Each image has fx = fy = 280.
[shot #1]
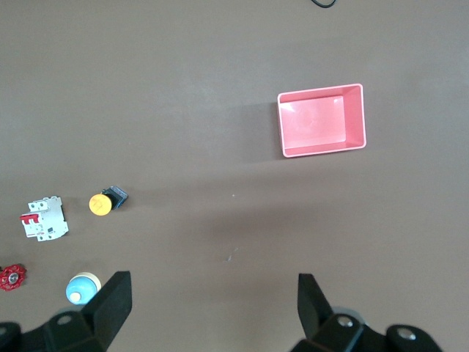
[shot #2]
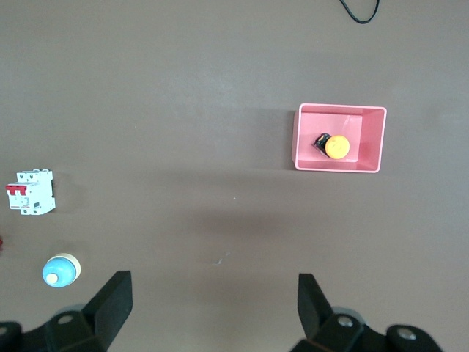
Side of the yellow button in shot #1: left.
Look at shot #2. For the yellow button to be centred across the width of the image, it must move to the left.
